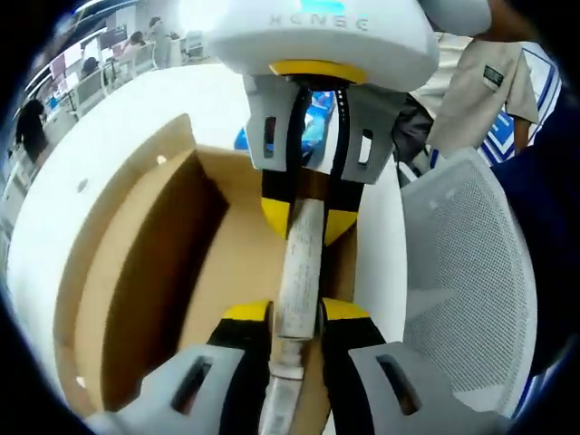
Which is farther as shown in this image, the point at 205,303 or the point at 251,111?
the point at 205,303

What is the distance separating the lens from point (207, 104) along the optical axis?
35.2 centimetres

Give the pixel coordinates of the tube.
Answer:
[299,263]

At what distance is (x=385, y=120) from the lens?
0.083 metres

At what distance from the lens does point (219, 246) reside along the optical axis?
19.6cm

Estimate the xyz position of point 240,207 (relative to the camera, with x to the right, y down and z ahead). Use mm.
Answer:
(-66, -10, 218)

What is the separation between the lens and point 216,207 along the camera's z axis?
21.1 centimetres

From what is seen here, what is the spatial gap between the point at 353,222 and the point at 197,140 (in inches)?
11.55

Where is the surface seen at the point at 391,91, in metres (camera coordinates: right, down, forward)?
(0.046, -0.061, 0.071)

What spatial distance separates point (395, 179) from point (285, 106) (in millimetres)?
285

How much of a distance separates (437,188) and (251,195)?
0.895 feet

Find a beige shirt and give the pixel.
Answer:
(480, 91)

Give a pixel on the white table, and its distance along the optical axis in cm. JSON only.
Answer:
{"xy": [208, 100], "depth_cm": 36.5}

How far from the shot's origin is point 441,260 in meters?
0.202

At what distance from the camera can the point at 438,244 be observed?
0.216m

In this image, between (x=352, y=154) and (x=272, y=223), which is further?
(x=272, y=223)

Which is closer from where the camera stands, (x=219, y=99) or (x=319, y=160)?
(x=319, y=160)

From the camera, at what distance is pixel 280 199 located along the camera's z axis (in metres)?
0.128

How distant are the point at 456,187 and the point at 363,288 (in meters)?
0.205

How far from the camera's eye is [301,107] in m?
0.097
